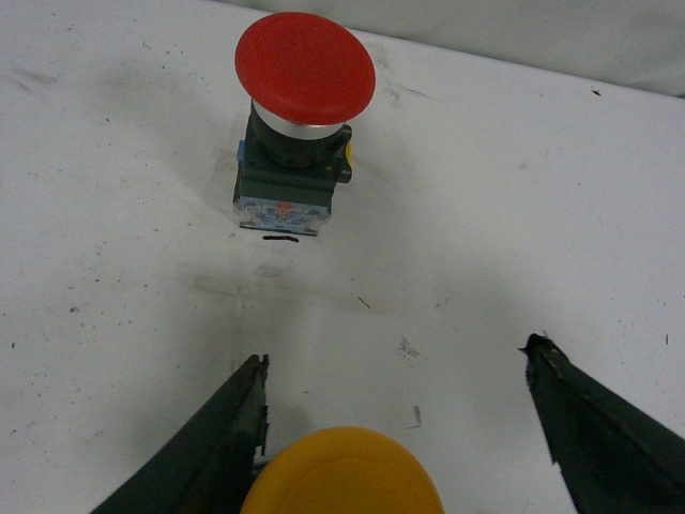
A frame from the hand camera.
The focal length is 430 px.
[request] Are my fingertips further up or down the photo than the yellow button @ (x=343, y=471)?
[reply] In the photo, the fingertips appear further up.
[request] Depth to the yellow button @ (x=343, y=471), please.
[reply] About 7.3 cm.
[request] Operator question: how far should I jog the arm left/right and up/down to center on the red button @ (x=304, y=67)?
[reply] 1.8 cm to the left and 5.8 cm up in the gripper's frame.
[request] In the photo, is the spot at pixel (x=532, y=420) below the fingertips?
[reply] Yes.
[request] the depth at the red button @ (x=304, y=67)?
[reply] Roughly 11.3 cm from the viewpoint.
